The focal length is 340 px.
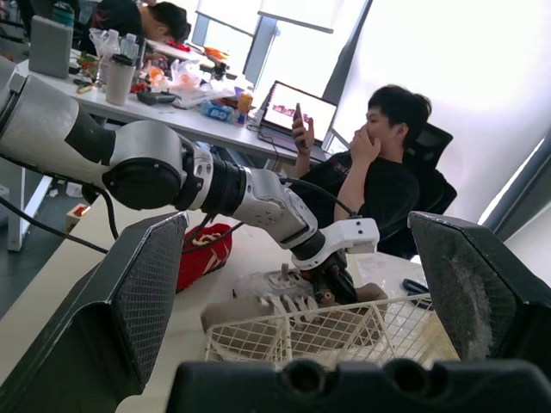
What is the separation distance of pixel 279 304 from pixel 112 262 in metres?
0.361

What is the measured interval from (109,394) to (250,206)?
1.000 ft

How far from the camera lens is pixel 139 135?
30.5cm

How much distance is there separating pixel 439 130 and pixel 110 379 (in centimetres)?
112.5

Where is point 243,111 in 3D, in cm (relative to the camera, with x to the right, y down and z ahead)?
(-14.7, -41.7, 146.7)

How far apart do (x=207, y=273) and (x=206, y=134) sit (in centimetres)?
77.8

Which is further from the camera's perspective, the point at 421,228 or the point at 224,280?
the point at 224,280

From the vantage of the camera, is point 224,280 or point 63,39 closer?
point 224,280

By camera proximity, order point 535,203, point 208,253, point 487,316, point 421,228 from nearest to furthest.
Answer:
point 487,316, point 421,228, point 208,253, point 535,203

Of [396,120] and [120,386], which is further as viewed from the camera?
[396,120]

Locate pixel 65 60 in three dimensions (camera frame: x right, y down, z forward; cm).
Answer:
(-69.7, -48.2, 109.4)

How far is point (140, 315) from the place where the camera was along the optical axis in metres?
0.070

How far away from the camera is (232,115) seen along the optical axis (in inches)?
57.13

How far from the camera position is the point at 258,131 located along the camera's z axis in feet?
4.739

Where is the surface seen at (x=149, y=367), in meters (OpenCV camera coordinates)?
(-0.028, 0.036, 0.074)

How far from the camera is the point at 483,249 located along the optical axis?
0.229 ft

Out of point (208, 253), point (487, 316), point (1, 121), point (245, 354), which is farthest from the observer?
point (208, 253)

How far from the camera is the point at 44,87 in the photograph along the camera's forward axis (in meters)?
0.269

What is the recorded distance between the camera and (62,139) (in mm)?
271

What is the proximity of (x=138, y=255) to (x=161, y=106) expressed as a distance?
1.340 metres

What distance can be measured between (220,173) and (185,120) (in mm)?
980

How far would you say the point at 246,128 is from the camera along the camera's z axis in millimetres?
1429

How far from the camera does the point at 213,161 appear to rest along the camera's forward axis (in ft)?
1.149
